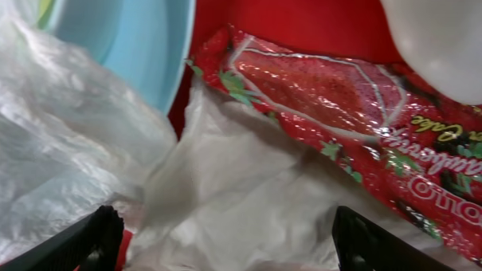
1. Where's the red snack wrapper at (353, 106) relative to the claw, left or right?
right
2. Gripper vs the red snack wrapper in the camera picture: move up or move down to point straight at it?
up
3. Compute the distance along the gripper's forward axis from the finger tips to the red snack wrapper. In mm, please. No need to be exact.
13 mm
